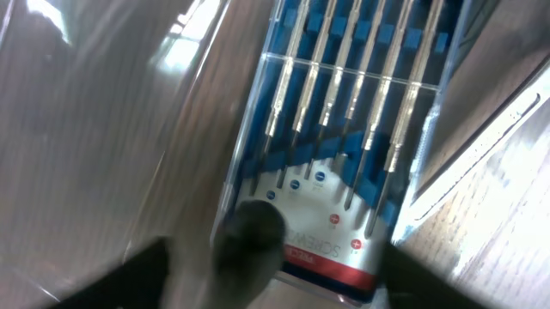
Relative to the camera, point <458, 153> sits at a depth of 5.0 in.
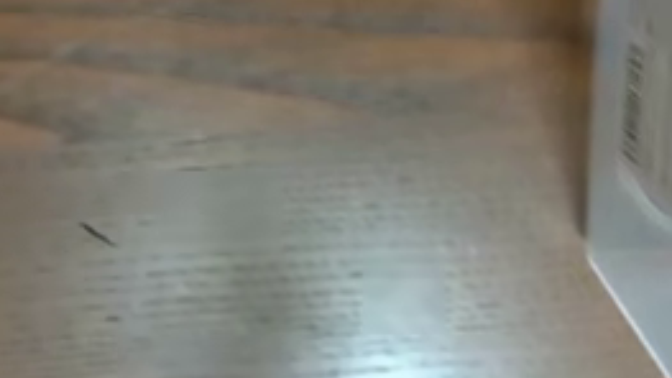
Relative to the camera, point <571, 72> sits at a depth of 8.4 in.
